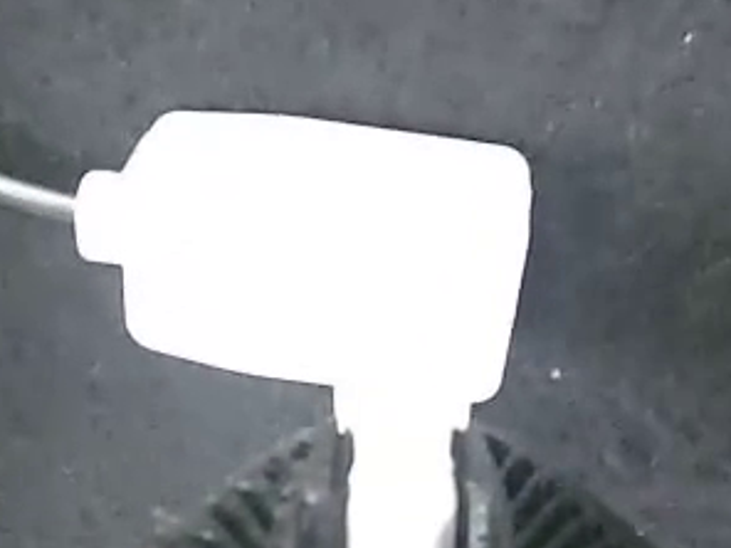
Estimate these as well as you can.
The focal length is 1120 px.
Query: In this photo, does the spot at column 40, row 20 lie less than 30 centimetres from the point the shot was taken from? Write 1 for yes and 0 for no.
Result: 1
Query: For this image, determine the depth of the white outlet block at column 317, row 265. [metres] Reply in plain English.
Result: The range from the camera to the white outlet block at column 317, row 265 is 0.136 metres.
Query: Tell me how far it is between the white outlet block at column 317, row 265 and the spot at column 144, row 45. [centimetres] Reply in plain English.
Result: Straight-line distance, the white outlet block at column 317, row 265 to the spot at column 144, row 45: 3.5 centimetres.
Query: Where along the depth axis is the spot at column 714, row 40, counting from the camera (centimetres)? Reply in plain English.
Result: The camera is separated from the spot at column 714, row 40 by 13.1 centimetres.
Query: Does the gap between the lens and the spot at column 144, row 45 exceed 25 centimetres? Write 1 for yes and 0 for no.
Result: 0
